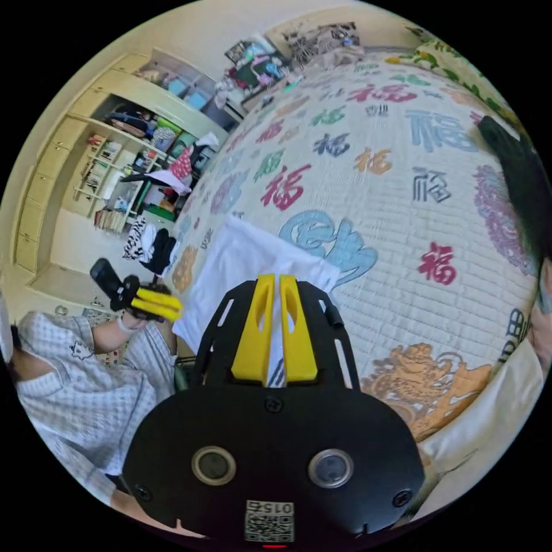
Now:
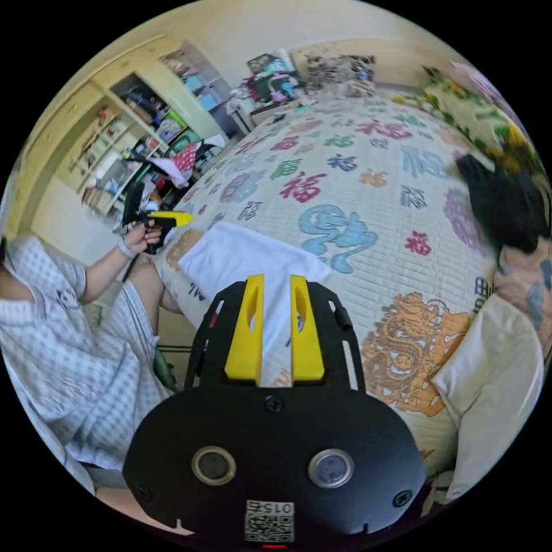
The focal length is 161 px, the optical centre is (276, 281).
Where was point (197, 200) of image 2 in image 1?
[193, 212]
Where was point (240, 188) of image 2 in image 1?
[226, 195]
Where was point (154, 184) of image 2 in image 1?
[163, 192]
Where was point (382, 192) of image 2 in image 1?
[386, 181]
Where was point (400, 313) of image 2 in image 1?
[396, 371]
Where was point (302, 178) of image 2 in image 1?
[284, 175]
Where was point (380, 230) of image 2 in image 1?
[382, 244]
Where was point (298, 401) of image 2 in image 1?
on the gripper
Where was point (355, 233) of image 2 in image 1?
[346, 251]
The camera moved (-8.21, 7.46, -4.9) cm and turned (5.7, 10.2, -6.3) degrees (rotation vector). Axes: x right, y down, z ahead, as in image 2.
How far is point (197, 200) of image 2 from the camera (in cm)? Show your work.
In image 1: (193, 212)
Lens distortion: too large to triangulate
Estimated depth ≈ 62.2 cm
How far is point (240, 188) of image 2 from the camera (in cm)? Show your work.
In image 1: (226, 195)
Lens distortion: too large to triangulate
Estimated depth ≈ 48.7 cm
